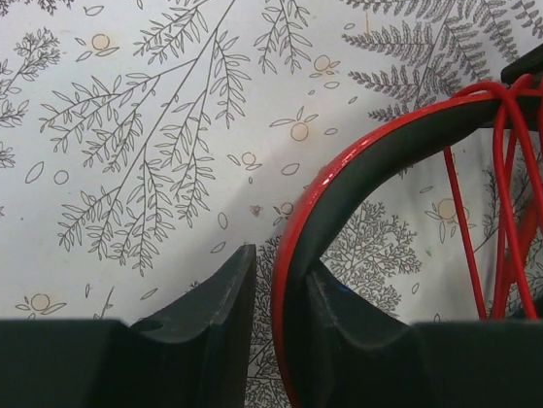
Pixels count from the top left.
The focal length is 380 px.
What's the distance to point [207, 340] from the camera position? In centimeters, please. 6.3 centimeters
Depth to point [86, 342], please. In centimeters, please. 3.3 centimeters
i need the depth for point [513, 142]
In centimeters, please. 17.4 centimeters
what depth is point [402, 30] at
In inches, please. 7.1 inches
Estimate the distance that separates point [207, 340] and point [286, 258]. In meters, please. 0.052 meters
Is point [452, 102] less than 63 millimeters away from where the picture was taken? no
